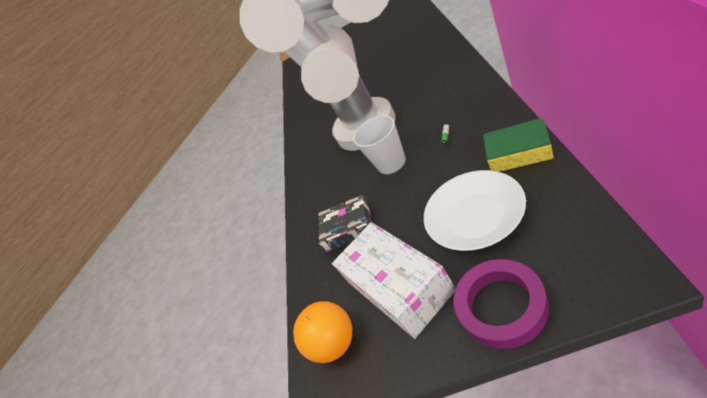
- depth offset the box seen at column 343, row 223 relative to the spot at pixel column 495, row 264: 0.183 m
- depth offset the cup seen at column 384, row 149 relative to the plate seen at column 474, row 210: 0.106 m
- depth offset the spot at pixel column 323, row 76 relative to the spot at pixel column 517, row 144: 0.136 m
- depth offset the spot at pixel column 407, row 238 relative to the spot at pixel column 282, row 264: -1.436 m
